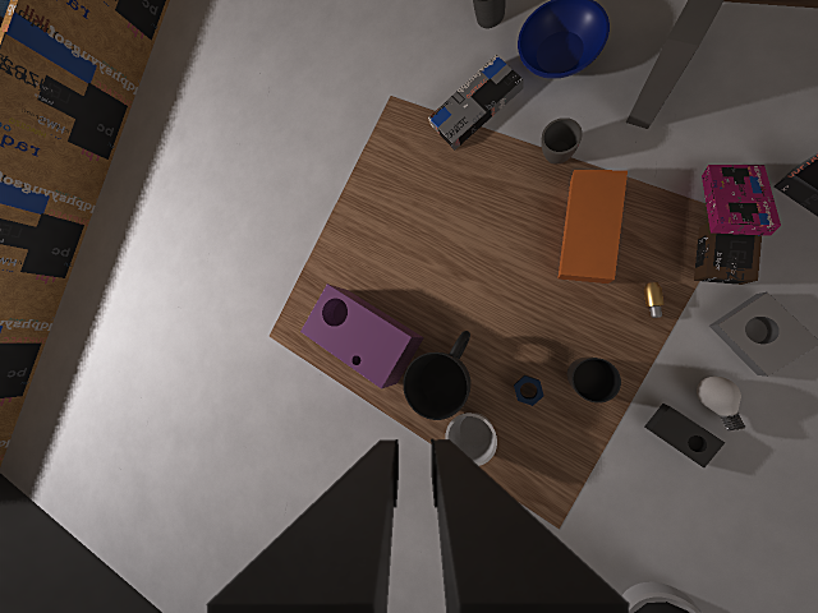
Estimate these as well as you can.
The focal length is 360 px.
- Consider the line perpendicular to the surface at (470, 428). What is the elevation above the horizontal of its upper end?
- Roughly 90°
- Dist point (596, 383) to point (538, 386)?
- Roughly 6.9 cm
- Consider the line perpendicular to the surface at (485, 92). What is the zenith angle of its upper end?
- Roughly 0°
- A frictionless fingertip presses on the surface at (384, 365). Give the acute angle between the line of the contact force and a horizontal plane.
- Roughly 89°
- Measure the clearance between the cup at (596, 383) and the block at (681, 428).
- Roughly 5.7 cm
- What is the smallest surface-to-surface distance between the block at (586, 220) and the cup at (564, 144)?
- Roughly 1.9 cm
